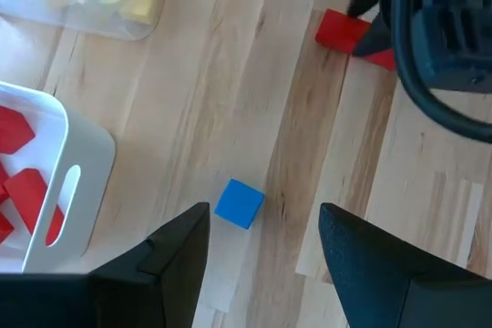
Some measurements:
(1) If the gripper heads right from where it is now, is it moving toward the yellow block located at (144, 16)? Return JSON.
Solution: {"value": false}
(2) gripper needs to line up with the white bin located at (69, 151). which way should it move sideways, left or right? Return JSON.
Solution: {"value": "left"}
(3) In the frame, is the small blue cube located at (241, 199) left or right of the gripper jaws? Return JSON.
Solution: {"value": "left"}
